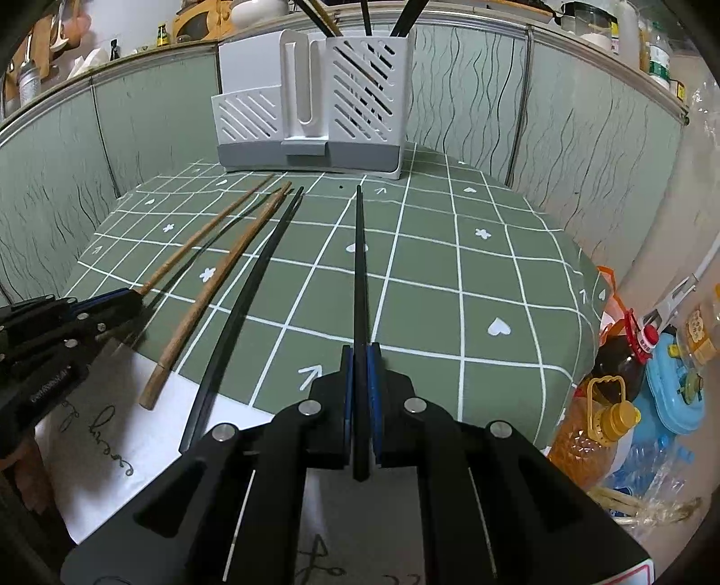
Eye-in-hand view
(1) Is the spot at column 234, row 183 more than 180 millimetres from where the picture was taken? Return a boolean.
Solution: True
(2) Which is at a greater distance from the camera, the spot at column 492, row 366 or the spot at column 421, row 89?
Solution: The spot at column 421, row 89
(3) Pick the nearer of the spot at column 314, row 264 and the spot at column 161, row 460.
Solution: The spot at column 161, row 460
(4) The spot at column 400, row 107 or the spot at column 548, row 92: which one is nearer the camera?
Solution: The spot at column 400, row 107
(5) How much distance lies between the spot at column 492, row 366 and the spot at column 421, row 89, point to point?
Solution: Approximately 614 millimetres
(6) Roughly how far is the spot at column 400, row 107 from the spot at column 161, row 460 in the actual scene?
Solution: Approximately 331 millimetres
